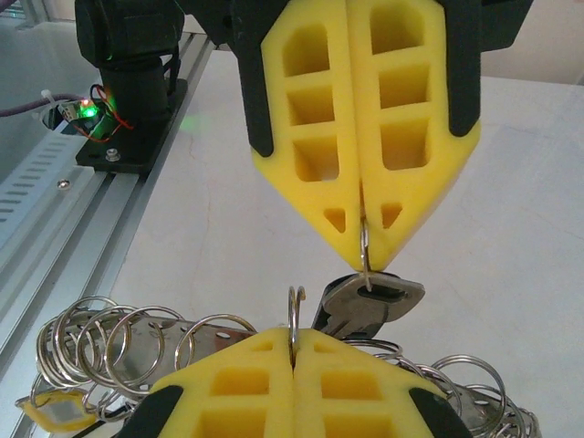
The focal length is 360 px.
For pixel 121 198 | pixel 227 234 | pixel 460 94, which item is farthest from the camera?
pixel 121 198

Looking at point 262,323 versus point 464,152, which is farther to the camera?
point 262,323

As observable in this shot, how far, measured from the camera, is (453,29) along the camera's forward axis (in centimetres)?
7.3

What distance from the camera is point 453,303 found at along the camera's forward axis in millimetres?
265

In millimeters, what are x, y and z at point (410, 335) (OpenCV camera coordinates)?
(81, 79, 242)

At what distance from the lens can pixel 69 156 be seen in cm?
34.8

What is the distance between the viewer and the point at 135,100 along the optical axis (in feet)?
1.191

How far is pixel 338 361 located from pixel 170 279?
8.16 inches

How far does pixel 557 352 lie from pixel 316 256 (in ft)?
0.588

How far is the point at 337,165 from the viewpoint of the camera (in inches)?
3.65

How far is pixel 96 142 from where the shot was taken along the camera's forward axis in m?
0.352

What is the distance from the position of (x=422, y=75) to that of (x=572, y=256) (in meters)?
0.330

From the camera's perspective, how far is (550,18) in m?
0.625

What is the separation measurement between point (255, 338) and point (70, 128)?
397 millimetres

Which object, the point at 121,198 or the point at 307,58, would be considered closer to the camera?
the point at 307,58

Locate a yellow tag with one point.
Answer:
(55, 411)

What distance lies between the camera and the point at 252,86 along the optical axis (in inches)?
3.31

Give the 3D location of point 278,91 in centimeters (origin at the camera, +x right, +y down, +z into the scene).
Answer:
(-0.3, -2.9, 8.3)
